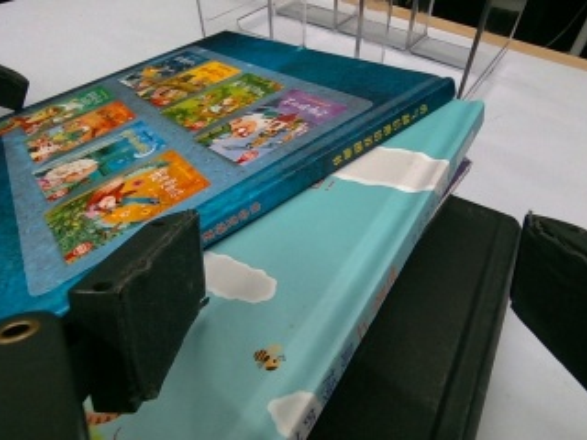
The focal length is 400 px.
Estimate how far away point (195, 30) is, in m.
0.393
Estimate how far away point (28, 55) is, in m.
0.346
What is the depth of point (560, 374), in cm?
17.2
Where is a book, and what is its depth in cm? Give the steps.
Position in the image: (301, 274)
Edges: (239, 233), (365, 331)
Size in the image = sqrt((365 - 239)^2 + (331 - 233)^2) = 160 px
True size ≈ 4.4 cm
Depth = focal length * true size / size in the image = 400 * 4.4 / 160 = 11.0 cm
